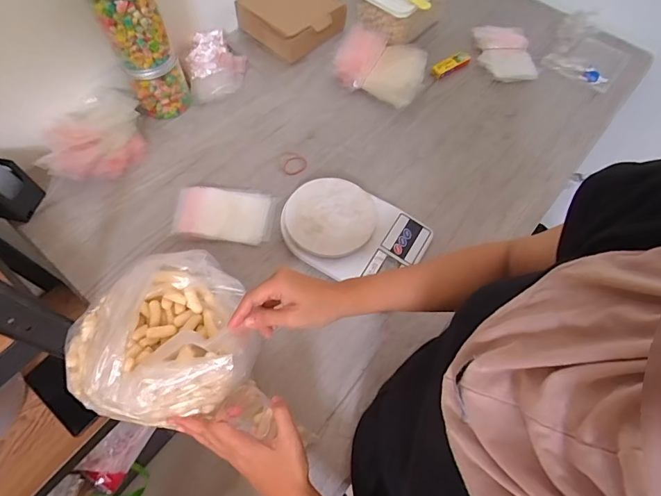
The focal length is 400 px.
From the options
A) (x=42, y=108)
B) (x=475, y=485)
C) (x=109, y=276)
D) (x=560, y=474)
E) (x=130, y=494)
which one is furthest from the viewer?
(x=130, y=494)

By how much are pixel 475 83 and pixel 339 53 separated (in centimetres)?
29.6

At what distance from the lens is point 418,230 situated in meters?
0.64

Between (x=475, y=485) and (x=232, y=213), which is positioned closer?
(x=475, y=485)

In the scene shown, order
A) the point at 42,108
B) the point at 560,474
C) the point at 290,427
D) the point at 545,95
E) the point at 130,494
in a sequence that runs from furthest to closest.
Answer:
the point at 130,494
the point at 545,95
the point at 42,108
the point at 290,427
the point at 560,474

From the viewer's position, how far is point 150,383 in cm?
38.3

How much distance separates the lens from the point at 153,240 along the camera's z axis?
0.62 meters

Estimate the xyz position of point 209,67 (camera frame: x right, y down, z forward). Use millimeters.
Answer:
(-228, -339, 760)

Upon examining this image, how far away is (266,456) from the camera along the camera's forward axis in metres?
0.40

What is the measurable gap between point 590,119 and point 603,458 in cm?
82.1

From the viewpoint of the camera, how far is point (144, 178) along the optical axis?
671mm

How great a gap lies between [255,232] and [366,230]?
0.572ft

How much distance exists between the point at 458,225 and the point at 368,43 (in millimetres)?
417

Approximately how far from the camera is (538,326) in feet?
0.84

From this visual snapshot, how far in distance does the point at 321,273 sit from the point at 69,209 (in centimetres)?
41.5

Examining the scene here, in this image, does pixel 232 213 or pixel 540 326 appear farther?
pixel 232 213

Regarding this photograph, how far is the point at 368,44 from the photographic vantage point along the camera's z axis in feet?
2.66

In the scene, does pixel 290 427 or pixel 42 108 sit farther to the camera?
pixel 42 108

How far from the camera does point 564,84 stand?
2.854 feet

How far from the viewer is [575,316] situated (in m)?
0.24

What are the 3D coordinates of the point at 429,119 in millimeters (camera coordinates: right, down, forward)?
(190, -246, 778)

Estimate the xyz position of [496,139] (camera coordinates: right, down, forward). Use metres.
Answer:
(0.315, -0.206, 0.766)

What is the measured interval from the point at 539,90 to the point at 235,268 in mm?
736
